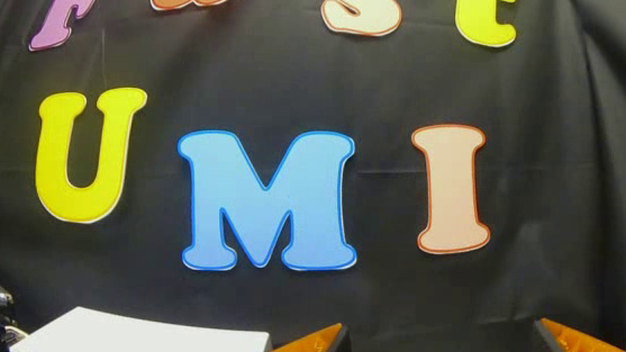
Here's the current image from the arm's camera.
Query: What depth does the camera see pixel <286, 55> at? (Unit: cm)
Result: 69.5 cm.
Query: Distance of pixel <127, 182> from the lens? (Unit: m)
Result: 0.663 m.
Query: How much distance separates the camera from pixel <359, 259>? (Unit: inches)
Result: 26.6 in.
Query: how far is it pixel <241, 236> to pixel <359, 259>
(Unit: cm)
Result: 23.2 cm.
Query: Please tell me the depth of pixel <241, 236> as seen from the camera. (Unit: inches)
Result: 26.5 in.
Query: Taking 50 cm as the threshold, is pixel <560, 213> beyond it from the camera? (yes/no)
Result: Yes.
